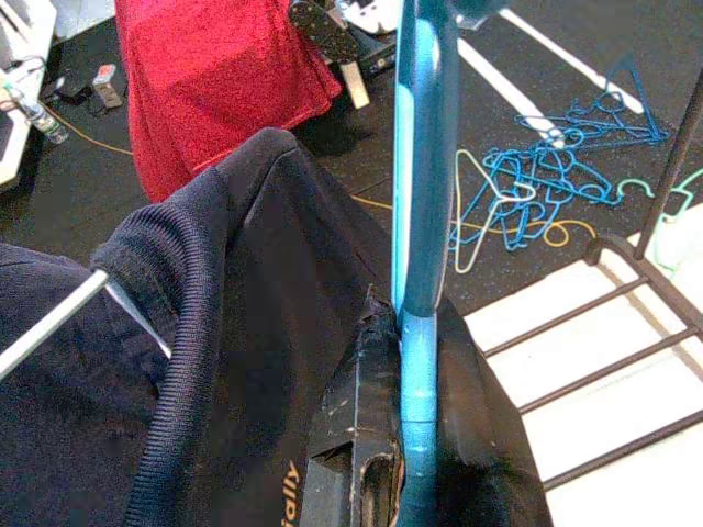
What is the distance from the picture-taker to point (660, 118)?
1047mm

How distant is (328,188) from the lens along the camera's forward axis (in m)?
0.24

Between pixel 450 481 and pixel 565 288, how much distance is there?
3.093 feet

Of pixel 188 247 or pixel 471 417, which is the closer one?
pixel 471 417

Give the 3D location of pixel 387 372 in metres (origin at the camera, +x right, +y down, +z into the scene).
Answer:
(0.005, 0.018, 0.072)

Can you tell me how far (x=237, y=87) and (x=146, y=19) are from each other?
24.9 centimetres

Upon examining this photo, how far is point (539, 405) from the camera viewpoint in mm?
707

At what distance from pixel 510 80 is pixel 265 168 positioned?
4.090 ft

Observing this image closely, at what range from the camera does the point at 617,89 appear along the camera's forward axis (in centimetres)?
112.7

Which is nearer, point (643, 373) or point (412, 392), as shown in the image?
point (412, 392)

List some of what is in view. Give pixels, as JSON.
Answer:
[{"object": "blue hanger", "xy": [421, 221]}]

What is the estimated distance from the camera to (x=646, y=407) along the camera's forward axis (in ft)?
2.47

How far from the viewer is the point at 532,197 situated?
1.02 m

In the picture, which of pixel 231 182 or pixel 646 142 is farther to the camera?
pixel 646 142

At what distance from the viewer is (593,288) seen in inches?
35.02

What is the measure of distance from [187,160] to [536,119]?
88.0 cm

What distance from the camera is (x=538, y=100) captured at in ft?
3.88

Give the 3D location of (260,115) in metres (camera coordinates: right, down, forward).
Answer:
(-0.220, -0.344, 1.048)
